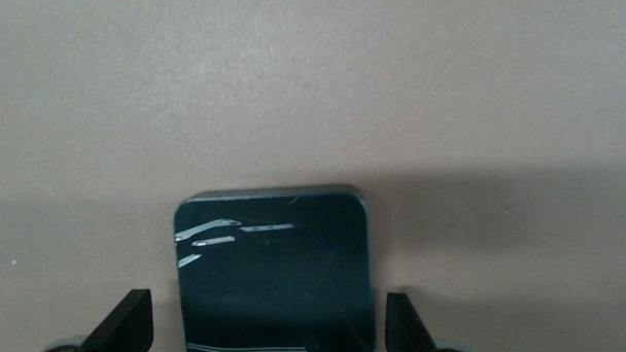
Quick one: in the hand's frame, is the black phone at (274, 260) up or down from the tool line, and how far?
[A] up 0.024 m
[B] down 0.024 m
A
